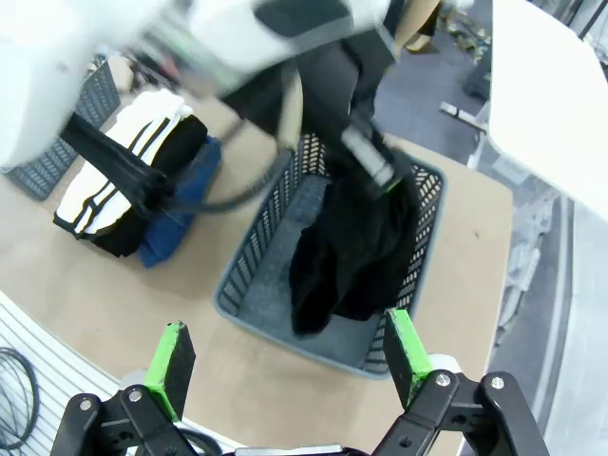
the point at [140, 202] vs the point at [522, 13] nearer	the point at [140, 202]
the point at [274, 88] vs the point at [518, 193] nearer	the point at [274, 88]
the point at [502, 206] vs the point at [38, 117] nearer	the point at [38, 117]
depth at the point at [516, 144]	0.687 meters
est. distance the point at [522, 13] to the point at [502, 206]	1.107 meters
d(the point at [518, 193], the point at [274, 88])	1.917 meters
